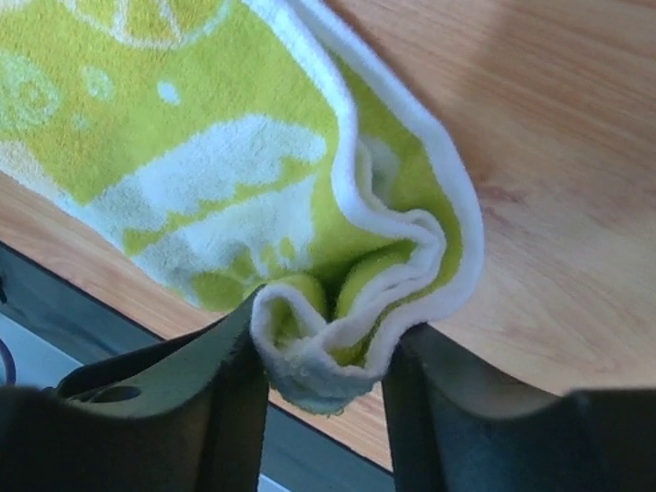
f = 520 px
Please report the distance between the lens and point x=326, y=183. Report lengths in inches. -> 5 in.
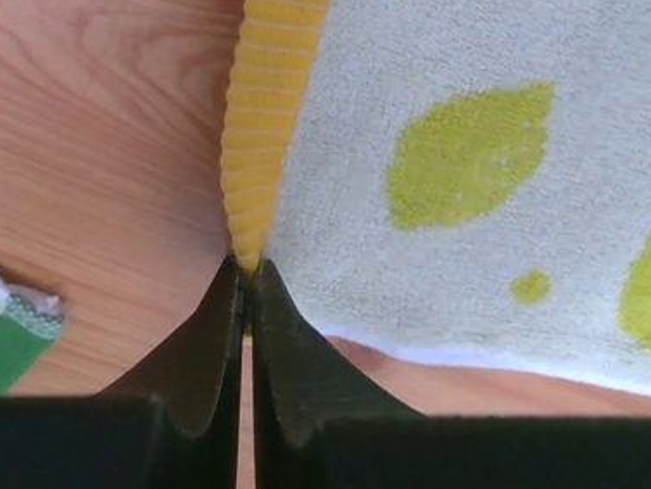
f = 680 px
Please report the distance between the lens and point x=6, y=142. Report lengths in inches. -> 5 in.
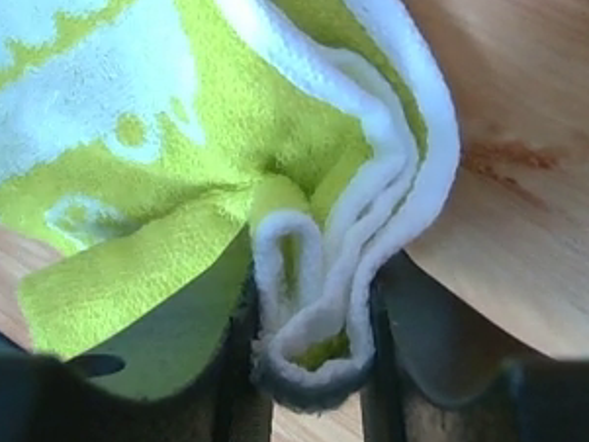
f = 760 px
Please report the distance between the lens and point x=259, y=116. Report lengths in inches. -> 5 in.
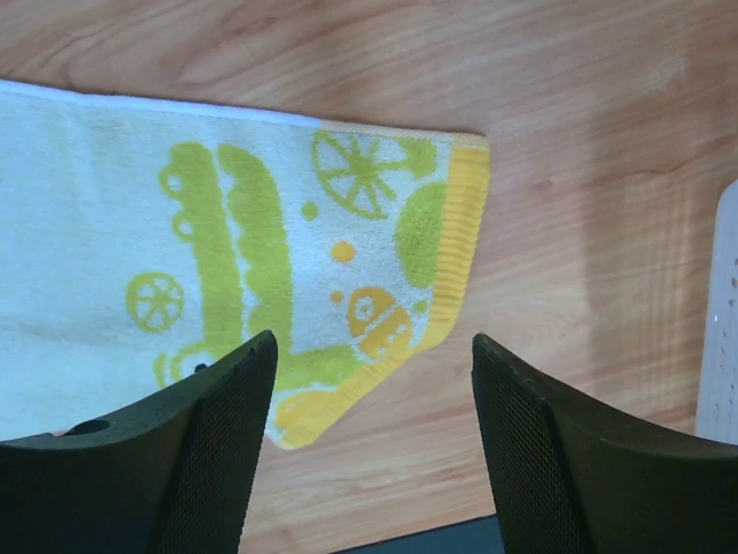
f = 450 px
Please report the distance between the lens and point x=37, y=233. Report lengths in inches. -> 8 in.
